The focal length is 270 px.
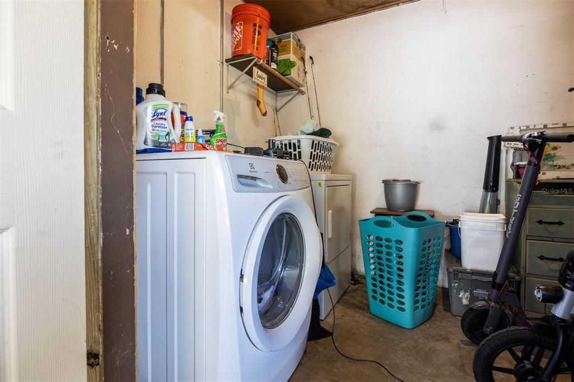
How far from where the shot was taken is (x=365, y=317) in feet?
5.78

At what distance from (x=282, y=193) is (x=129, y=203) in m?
0.58

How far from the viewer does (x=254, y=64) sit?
1.88 m

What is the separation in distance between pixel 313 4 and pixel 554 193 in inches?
85.0

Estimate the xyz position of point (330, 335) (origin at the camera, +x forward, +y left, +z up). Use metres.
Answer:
(1.55, -0.25, -0.85)

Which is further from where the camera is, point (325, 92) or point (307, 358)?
point (325, 92)

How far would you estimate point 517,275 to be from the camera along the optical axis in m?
1.62

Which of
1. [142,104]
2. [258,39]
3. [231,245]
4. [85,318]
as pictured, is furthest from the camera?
[258,39]

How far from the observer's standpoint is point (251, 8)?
1743 mm

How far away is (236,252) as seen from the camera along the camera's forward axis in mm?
821

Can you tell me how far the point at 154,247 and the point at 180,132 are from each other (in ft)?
1.78

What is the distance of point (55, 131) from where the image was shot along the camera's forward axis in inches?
15.6

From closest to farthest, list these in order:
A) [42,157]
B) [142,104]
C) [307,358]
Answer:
[42,157] < [142,104] < [307,358]

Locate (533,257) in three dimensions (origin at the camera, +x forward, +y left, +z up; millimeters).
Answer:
(1593, -1477, -398)

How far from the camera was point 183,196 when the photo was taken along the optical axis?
859 millimetres

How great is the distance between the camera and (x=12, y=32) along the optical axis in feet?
1.15

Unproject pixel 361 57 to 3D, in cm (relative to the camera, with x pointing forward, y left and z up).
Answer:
(236, -66, 119)

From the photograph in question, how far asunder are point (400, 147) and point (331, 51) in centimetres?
109

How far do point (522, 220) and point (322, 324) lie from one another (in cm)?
120

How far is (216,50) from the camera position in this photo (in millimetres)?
1823

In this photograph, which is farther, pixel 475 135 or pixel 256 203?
pixel 475 135

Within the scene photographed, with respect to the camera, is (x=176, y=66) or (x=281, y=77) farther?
(x=281, y=77)

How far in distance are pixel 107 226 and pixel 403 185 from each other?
78.0 inches
